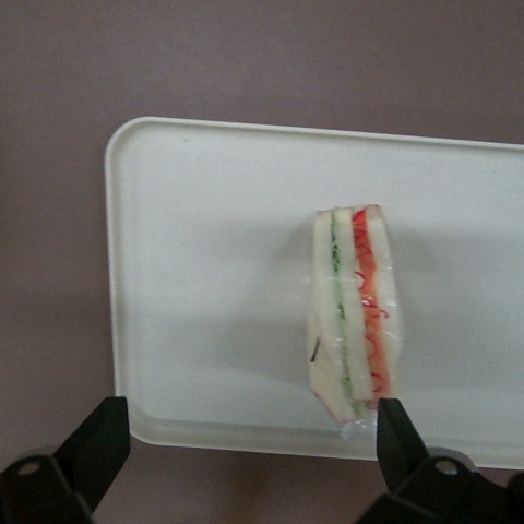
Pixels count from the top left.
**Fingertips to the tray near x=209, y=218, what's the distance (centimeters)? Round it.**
19 cm.

